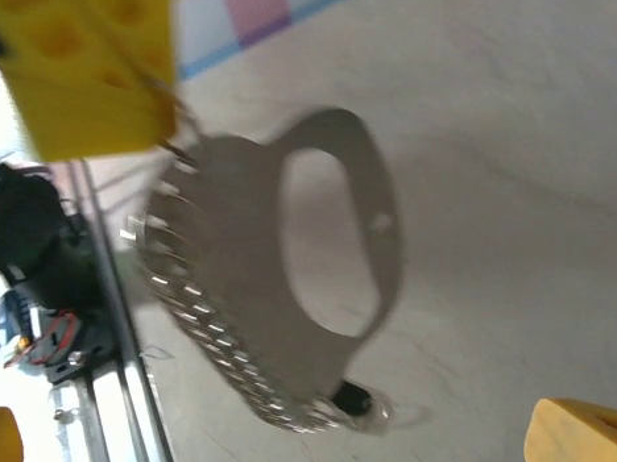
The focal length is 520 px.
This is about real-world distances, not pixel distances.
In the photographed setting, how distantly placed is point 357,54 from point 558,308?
388 millimetres

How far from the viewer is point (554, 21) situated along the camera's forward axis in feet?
1.94

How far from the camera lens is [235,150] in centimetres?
13.7

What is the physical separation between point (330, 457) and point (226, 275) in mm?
253

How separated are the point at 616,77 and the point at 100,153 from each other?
540mm

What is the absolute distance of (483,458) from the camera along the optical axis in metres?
0.34

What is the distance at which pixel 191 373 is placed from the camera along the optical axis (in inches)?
16.46

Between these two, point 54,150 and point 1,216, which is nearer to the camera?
point 54,150

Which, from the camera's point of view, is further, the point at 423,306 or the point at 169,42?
the point at 423,306

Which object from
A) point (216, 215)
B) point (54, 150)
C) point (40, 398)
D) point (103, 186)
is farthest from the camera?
point (103, 186)

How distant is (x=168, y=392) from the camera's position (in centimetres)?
41.2

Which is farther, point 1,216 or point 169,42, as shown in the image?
point 1,216

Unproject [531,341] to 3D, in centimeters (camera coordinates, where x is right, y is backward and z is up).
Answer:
(15.7, -37.9, -7.9)

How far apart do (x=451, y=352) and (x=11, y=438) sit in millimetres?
341

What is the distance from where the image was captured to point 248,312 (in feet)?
0.54

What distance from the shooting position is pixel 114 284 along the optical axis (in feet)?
1.61

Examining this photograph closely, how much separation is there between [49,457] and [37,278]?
14.8 centimetres

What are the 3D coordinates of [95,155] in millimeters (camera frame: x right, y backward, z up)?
(-52, -123, 18)

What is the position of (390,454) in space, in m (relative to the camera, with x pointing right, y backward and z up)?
(0.055, -0.351, -0.151)

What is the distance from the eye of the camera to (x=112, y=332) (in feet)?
1.49

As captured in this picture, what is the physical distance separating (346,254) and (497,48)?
308mm

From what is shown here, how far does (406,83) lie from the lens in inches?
22.99

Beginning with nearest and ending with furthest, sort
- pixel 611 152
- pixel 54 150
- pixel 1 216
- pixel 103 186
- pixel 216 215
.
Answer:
1. pixel 54 150
2. pixel 216 215
3. pixel 1 216
4. pixel 611 152
5. pixel 103 186
